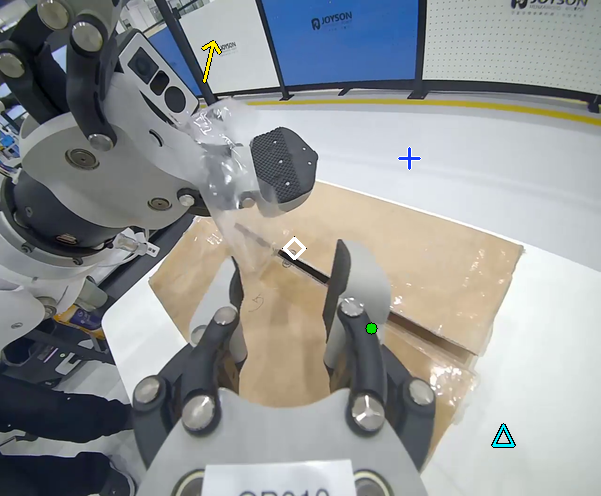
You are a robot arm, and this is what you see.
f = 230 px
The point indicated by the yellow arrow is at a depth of 2.533 metres.
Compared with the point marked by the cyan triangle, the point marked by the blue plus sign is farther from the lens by 1.222 metres.
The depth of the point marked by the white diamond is 0.232 metres.
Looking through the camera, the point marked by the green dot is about 0.077 metres away.
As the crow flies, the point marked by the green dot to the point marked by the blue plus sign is 1.665 metres.
